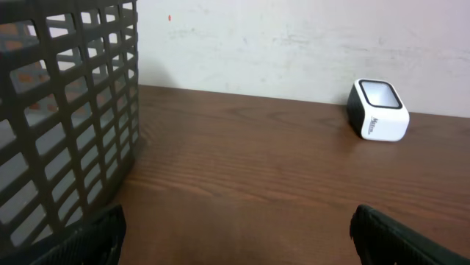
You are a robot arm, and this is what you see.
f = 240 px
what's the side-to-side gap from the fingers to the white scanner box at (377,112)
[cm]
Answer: right by 26.1 centimetres
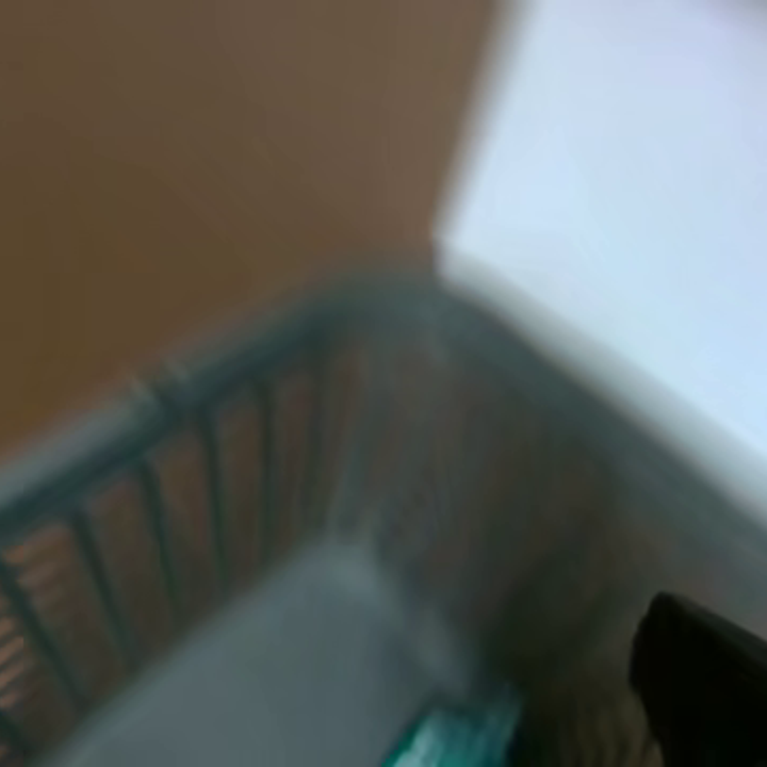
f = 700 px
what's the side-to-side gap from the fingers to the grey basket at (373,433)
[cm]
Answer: right by 4.3 centimetres
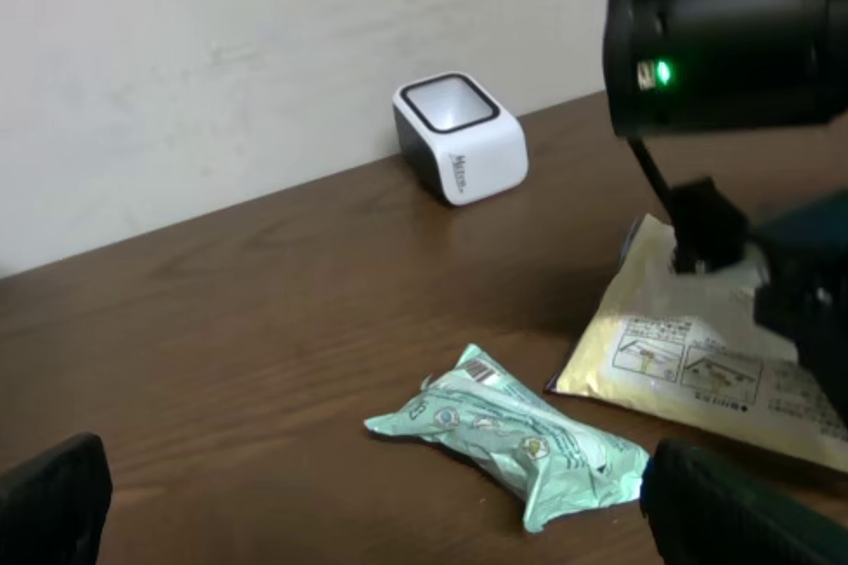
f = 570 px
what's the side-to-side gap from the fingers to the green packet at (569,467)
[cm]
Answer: right by 8.6 centimetres
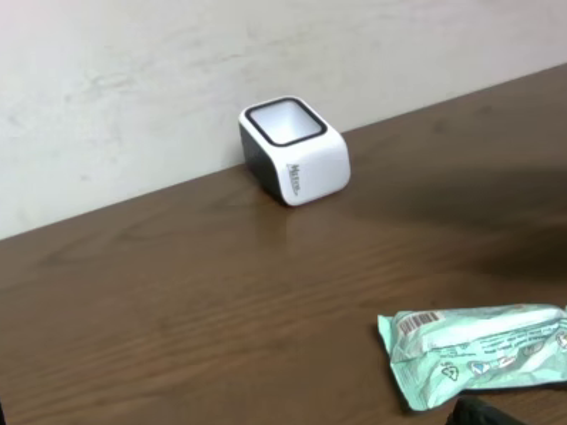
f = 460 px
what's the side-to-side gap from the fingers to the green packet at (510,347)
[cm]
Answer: right by 17.8 centimetres
